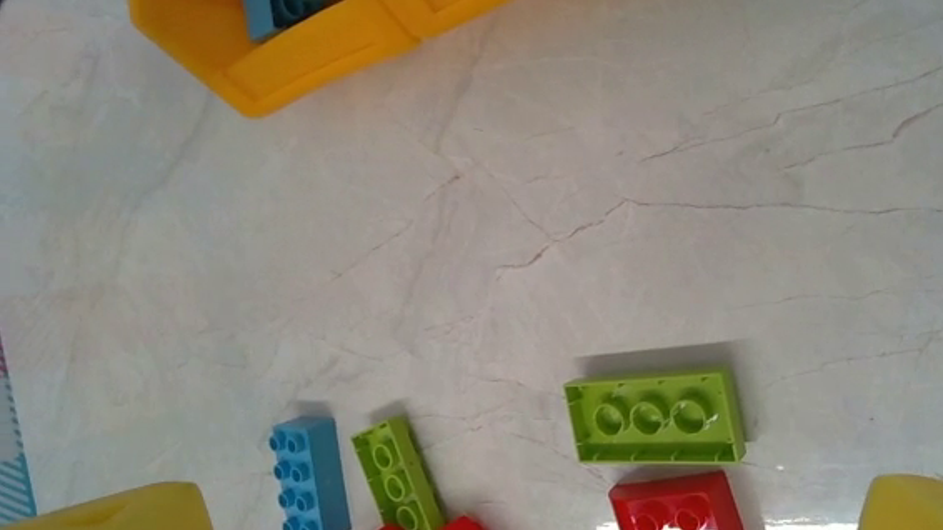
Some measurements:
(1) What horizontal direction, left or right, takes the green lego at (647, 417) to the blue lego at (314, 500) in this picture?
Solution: left
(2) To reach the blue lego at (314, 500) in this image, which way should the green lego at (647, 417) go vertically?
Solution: down
